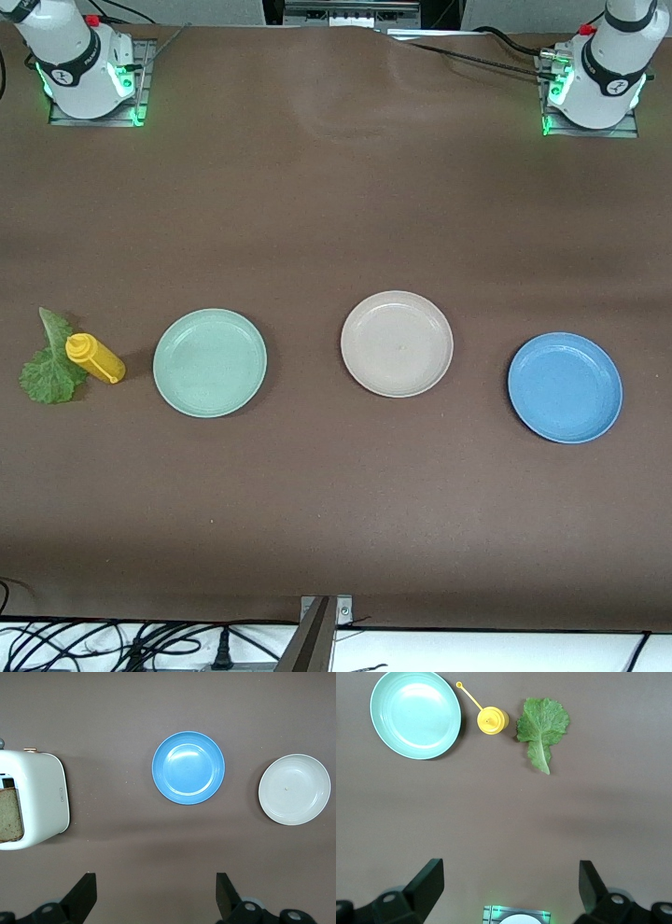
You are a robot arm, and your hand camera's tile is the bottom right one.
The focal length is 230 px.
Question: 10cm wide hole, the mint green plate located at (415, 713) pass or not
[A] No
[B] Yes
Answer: A

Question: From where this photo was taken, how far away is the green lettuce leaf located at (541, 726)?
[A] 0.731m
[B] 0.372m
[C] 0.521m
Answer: C

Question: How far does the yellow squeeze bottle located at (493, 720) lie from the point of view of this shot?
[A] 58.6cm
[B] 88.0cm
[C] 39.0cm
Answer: C

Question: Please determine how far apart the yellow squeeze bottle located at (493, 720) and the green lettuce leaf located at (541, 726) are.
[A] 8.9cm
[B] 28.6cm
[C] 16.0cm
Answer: C

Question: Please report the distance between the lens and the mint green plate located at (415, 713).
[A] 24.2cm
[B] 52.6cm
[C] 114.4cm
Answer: B

